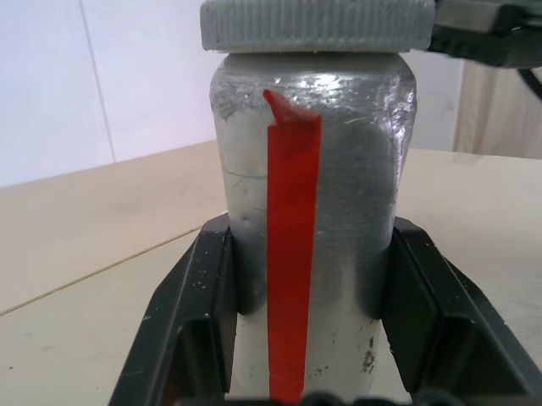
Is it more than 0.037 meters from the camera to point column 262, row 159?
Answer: Yes
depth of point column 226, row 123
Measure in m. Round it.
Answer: It's 0.07 meters away.
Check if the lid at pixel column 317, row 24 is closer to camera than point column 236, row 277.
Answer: Yes
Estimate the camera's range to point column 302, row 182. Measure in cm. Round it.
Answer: It's roughly 6 centimeters from the lens.
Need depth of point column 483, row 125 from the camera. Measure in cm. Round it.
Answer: Somewhere near 96 centimeters.
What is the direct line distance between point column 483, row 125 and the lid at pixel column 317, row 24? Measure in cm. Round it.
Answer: I get 110 centimeters.
